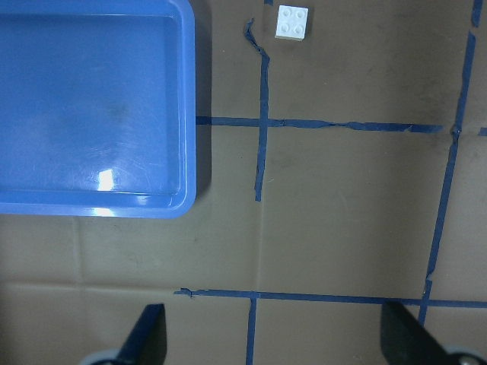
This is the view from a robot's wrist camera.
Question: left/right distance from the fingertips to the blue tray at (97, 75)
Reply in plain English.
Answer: Roughly 7.6 in left for the blue tray.

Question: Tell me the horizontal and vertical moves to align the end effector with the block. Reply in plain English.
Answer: 1.5 in right and 8.6 in up, roughly.

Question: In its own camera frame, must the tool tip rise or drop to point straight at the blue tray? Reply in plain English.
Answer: Go up to aim at the blue tray.

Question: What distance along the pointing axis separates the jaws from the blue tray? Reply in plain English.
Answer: Roughly 11.1 in ahead of the tips.

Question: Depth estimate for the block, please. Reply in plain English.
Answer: Looks like 15.2 in.

